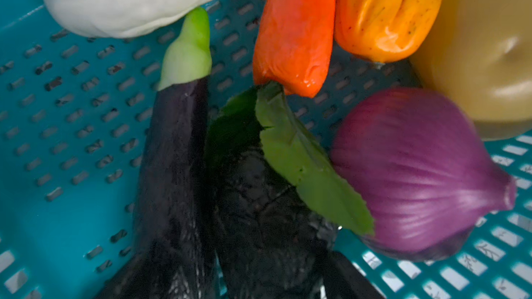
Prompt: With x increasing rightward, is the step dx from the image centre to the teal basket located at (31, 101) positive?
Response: No.

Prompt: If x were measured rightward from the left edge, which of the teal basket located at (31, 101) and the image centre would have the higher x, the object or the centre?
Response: The centre.

